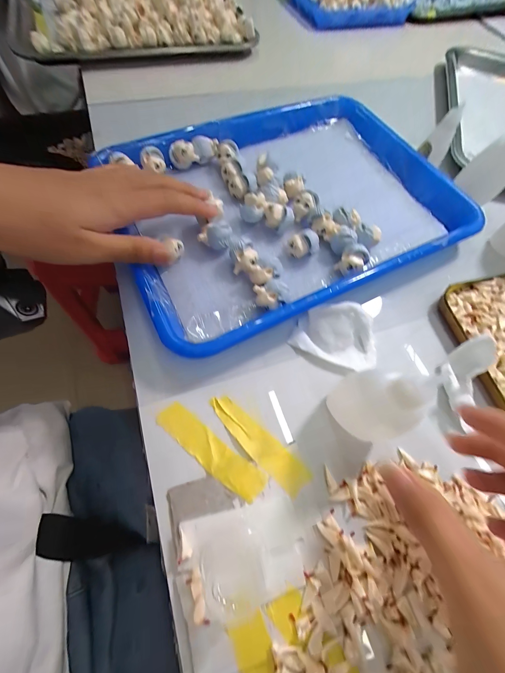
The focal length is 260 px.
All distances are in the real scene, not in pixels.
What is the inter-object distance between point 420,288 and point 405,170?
162mm

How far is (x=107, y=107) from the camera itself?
13.63 inches

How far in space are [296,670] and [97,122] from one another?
23.20 inches

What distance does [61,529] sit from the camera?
0.23m

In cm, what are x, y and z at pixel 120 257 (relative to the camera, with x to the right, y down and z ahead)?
(-9.6, -5.7, 18.8)

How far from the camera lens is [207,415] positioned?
0.19 meters

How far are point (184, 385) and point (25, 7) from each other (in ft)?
2.46

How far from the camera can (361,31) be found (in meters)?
0.50

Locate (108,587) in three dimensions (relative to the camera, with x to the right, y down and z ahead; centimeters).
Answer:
(-13.7, 23.9, 24.6)

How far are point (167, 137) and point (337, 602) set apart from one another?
406 millimetres

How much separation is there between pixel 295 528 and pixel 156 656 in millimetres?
241

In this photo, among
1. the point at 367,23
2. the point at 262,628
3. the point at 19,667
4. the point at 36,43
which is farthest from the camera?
the point at 367,23

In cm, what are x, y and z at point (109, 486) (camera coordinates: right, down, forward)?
(-14.7, 15.4, 26.6)

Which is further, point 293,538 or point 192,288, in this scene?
point 192,288

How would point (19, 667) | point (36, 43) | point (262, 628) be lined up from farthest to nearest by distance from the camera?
point (36, 43) > point (19, 667) > point (262, 628)

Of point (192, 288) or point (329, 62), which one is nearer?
point (192, 288)

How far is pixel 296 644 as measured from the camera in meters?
0.14

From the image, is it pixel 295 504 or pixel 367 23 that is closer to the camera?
pixel 295 504

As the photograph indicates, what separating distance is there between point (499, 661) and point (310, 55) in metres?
0.76

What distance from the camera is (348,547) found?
15.7cm

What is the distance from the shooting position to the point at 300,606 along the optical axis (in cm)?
14.5

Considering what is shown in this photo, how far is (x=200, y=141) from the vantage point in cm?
27.1

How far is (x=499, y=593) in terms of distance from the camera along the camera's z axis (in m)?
0.09
